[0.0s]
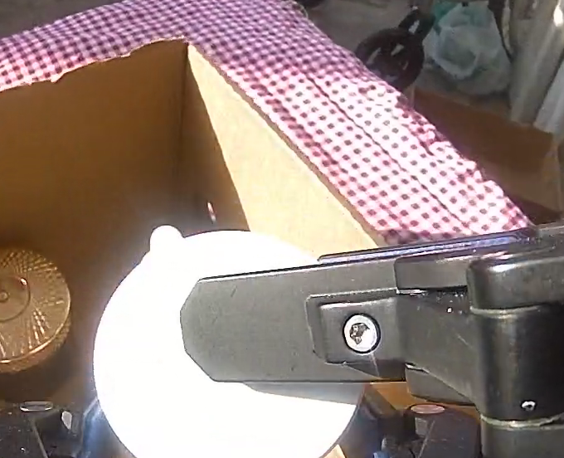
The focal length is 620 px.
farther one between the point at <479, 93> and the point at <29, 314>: point at <479, 93>
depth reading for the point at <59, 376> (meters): 0.252
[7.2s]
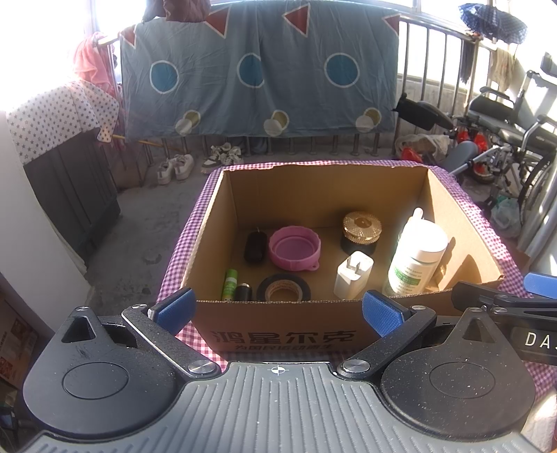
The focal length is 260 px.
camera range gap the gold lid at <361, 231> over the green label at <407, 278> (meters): 0.084
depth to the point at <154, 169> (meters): 1.579
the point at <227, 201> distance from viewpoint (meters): 0.343
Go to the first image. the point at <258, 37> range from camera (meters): 0.456
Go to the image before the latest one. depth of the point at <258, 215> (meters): 0.254
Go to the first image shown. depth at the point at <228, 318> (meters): 0.095
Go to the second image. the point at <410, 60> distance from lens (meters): 1.189
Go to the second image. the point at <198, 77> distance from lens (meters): 1.267
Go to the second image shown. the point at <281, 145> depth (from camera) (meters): 1.604
